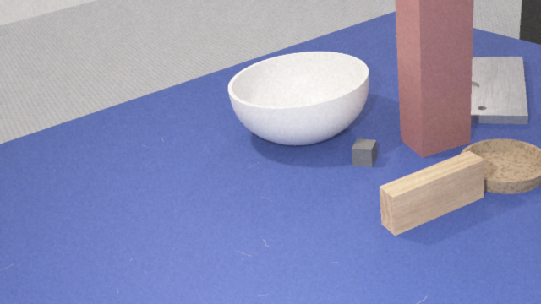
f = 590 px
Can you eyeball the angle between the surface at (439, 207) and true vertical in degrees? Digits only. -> 0
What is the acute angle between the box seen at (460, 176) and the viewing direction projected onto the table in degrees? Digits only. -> 70
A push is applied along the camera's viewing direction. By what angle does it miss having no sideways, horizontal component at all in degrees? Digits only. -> 61
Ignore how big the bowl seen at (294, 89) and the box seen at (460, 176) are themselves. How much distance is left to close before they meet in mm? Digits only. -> 136
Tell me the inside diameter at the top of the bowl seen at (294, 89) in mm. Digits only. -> 165
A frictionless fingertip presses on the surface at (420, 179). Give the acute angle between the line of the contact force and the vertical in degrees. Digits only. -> 1
